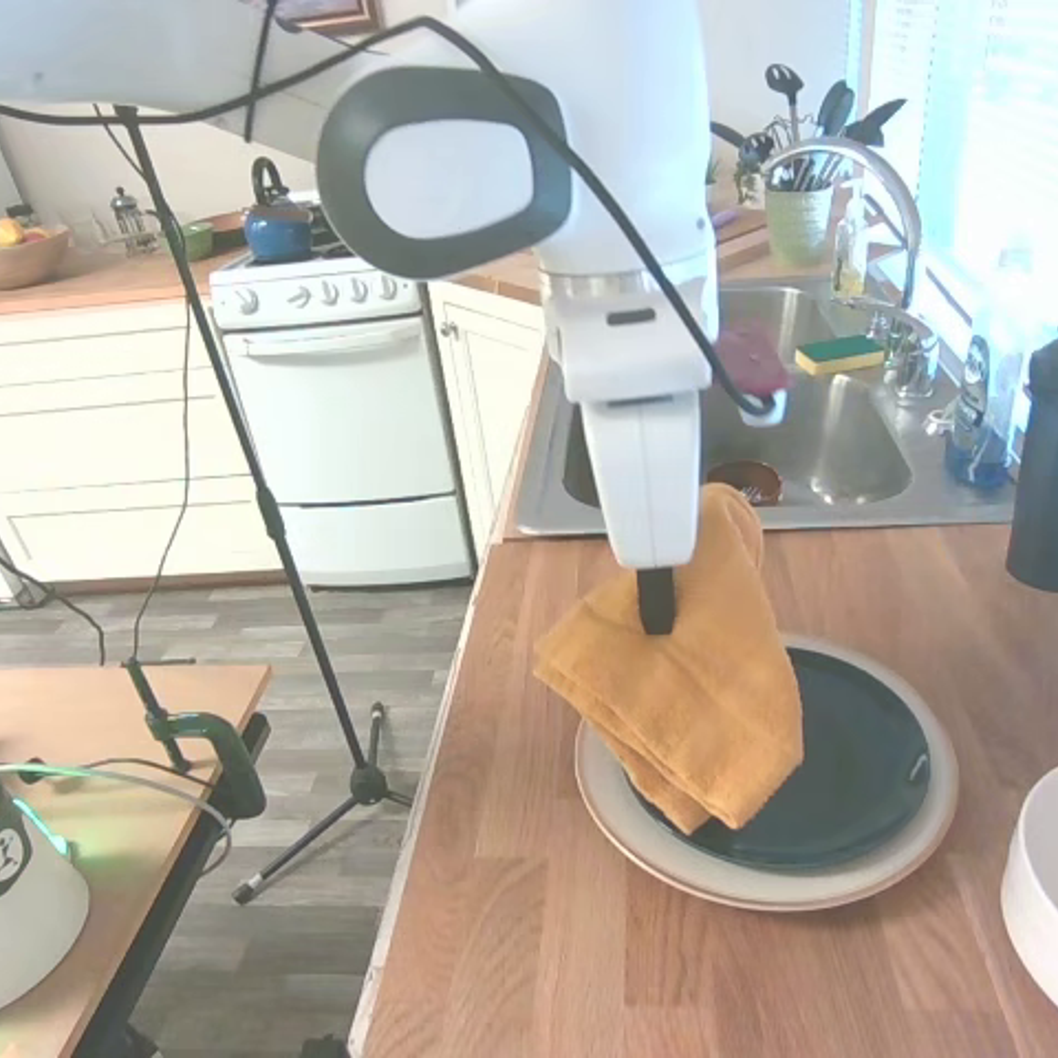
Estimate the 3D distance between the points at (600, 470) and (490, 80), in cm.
16.7
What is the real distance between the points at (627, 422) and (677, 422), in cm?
2.2
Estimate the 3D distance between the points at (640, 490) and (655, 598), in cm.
14.2
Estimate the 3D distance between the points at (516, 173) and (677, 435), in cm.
12.9
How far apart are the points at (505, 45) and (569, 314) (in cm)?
11.4
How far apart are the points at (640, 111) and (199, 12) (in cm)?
23.3
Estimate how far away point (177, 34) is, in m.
0.417
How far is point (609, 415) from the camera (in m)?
0.380
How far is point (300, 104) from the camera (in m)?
0.449
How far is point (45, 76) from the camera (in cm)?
37.5
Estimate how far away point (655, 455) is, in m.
0.374
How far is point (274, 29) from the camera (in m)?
0.434
